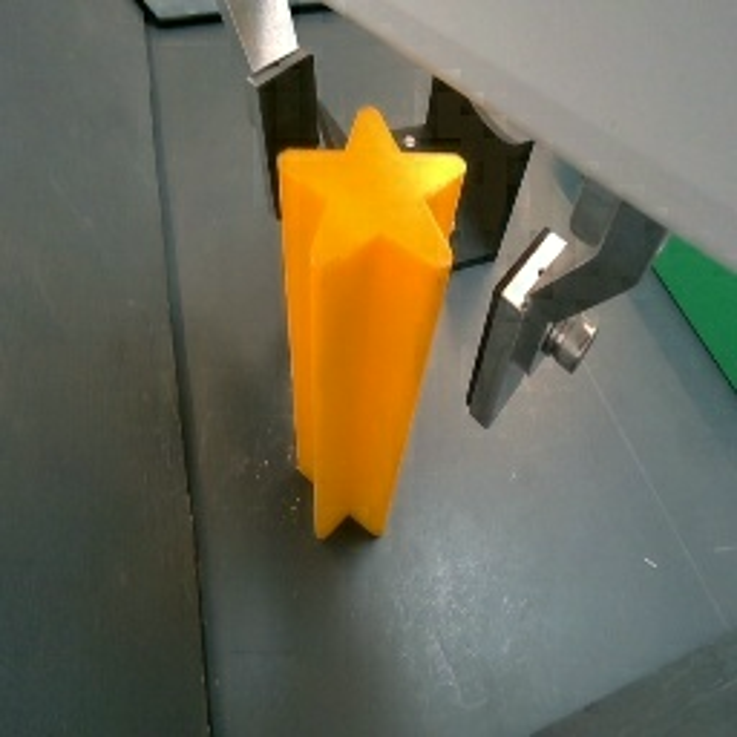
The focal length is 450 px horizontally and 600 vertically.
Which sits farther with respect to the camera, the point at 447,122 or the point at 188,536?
the point at 447,122

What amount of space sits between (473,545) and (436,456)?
1.65 inches

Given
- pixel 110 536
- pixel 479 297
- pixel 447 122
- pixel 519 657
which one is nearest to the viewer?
pixel 110 536

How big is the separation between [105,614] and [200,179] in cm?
24.9

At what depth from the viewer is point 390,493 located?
0.198m

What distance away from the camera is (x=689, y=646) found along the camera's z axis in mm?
220

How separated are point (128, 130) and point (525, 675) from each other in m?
0.361

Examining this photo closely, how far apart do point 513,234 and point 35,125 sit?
1.041 feet

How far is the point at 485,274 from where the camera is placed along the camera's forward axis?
0.320 metres

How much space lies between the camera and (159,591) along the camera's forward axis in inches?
7.58

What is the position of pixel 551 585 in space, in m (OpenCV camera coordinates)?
(0.098, 0.084, 0.229)

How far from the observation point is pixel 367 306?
12.9cm

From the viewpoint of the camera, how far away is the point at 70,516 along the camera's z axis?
178 mm

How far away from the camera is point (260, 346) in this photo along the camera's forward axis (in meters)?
0.280

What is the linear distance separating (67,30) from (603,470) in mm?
425

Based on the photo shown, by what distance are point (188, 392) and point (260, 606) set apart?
103 millimetres

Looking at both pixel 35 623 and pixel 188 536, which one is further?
pixel 188 536

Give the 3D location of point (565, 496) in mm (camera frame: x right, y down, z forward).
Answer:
(115, 54, 251)

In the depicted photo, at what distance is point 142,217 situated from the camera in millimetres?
294

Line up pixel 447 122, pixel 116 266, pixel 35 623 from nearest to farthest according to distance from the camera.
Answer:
pixel 35 623 < pixel 116 266 < pixel 447 122

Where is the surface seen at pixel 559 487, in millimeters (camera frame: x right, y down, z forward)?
(113, 51, 253)

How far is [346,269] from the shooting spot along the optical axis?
115mm

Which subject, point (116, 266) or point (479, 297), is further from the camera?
point (479, 297)
